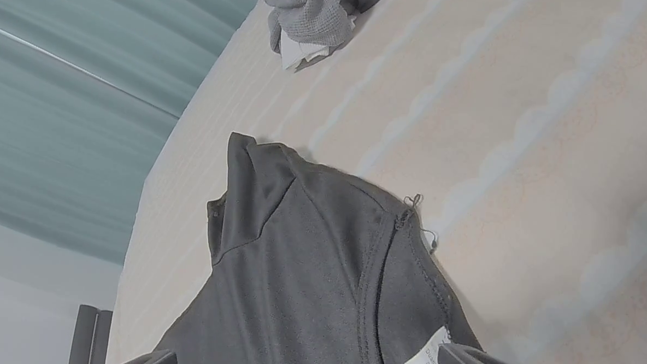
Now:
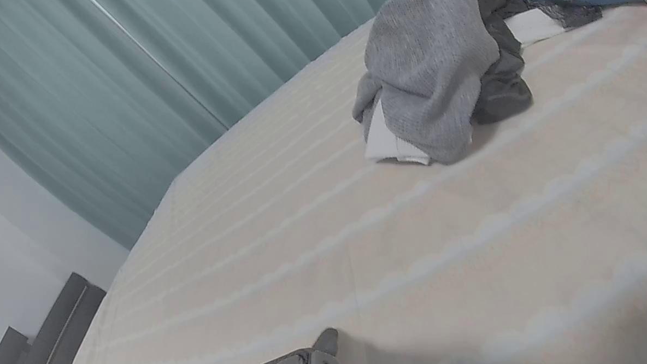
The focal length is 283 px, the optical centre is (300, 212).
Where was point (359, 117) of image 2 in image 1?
[277, 48]
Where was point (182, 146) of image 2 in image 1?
[143, 149]
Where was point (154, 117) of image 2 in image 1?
[108, 130]
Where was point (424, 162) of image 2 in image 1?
[326, 53]
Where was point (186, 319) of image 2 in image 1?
[184, 260]
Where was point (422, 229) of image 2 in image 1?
[330, 94]
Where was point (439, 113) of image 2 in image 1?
[318, 9]
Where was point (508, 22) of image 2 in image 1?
out of view
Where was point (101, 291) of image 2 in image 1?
[111, 311]
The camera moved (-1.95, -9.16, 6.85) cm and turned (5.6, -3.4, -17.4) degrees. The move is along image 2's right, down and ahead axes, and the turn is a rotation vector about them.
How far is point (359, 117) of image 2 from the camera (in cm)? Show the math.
Same point in image 1: (277, 48)
Lens distortion: too large to triangulate
Depth by eye ≈ 39.8 cm
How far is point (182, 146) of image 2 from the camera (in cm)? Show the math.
Same point in image 1: (143, 149)
Lens distortion: too large to triangulate
Depth by eye ≈ 165.8 cm
